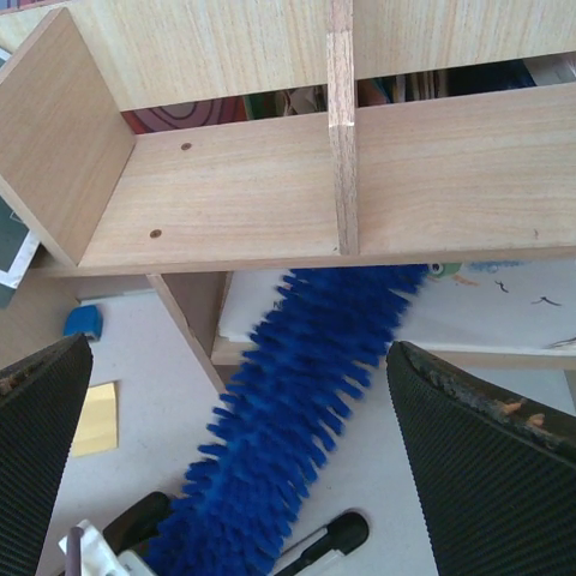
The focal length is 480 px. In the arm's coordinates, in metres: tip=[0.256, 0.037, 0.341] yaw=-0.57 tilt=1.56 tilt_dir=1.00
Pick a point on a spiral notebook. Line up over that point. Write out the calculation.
Spiral notebook: pixel (510, 306)
Going straight down, the gripper lands at: (329, 552)
Gap right in the image ≈ 0.159 m
Gap up in the image ≈ 0.134 m
Image right, in the arm's axes = (cos(yaw), sin(yaw)) = (cos(-0.57), sin(-0.57)) = (0.842, -0.540)
Image up, in the arm's axes = (-sin(yaw), cos(yaw)) = (0.540, 0.842)
Move = gap right * image right + gap up * image up = 0.159 * (0.842, -0.540) + 0.134 * (0.540, 0.842) = (0.206, 0.027) m
New position = tip + move = (0.256, 0.037) + (0.206, 0.027) = (0.462, 0.064) m
Distance to move = sqrt(0.206^2 + 0.027^2) = 0.208 m
Lined up already (within 0.02 m)? 0.208 >= 0.02, so no
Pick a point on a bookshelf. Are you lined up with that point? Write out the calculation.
Bookshelf: pixel (502, 174)
Going straight down, the gripper lands at: (329, 552)
Gap right in the image ≈ 0.140 m
Gap up in the image ≈ 0.155 m
Image right, in the arm's axes = (cos(yaw), sin(yaw)) = (cos(-0.57), sin(-0.57)) = (0.842, -0.540)
Image up, in the arm's axes = (-sin(yaw), cos(yaw)) = (0.540, 0.842)
Move = gap right * image right + gap up * image up = 0.140 * (0.842, -0.540) + 0.155 * (0.540, 0.842) = (0.202, 0.055) m
New position = tip + move = (0.256, 0.037) + (0.202, 0.055) = (0.458, 0.092) m
Distance to move = sqrt(0.202^2 + 0.055^2) = 0.209 m
Lined up (within 0.02 m)? 0.209 >= 0.02, so no
